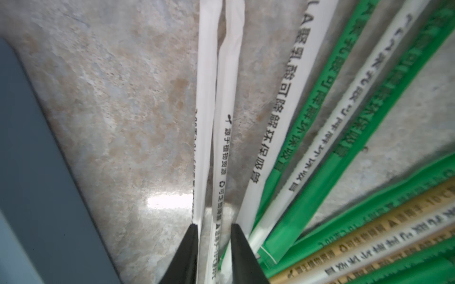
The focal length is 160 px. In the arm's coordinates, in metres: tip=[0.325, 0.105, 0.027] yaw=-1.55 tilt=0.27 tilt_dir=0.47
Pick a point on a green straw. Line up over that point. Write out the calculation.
Green straw: at (356, 136)
Spot straight below the gripper: (223, 221)
Error right in the picture: about 0.069 m
Error up in the picture: about 0.056 m
Picture right, in the arm's axes = (cos(yaw), sin(yaw)) = (cos(-1.55), sin(-1.55)) = (0.021, -1.000)
Picture up, in the arm's axes = (-sin(yaw), cos(yaw)) = (1.000, 0.021)
Move = error right * picture right + error up * picture up = 0.069 * (0.021, -1.000) + 0.056 * (1.000, 0.021) = (0.057, -0.068) m
Target = tip + move = (0.325, 0.105) + (0.057, -0.068) = (0.382, 0.037) m
Distance to move = sqrt(0.057^2 + (-0.068)^2) = 0.089 m
Lined up before moving (within 0.02 m)? 0.089 >= 0.02, so no
